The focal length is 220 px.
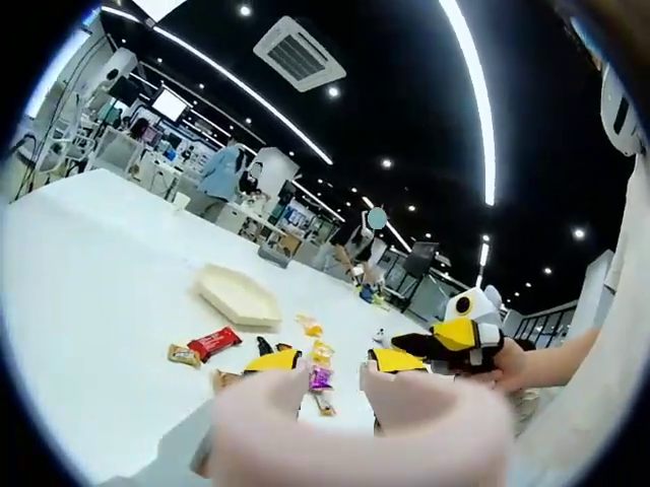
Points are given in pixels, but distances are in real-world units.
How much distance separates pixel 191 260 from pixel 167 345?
32.4 centimetres

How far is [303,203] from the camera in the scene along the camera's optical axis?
5762mm

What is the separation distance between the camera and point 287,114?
3.311 meters

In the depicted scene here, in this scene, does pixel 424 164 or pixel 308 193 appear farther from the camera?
pixel 308 193

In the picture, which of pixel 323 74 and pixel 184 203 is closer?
pixel 184 203

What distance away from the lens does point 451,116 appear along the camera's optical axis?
170.0cm

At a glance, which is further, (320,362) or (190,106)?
(190,106)

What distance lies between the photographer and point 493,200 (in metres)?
2.146

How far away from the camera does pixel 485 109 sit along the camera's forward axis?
3.608 feet

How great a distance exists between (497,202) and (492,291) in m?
3.187

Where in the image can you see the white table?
(91, 264)

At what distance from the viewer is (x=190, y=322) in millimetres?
269

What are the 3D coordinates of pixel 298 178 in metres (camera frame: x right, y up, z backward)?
(-0.949, 2.007, -5.714)

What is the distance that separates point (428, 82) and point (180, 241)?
230.3 cm

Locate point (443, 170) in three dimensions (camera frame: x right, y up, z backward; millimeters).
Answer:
(1645, 1169, -2718)

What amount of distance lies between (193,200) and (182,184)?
0.840ft

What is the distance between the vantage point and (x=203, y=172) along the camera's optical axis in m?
1.941

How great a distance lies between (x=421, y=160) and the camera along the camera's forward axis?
2.822 m
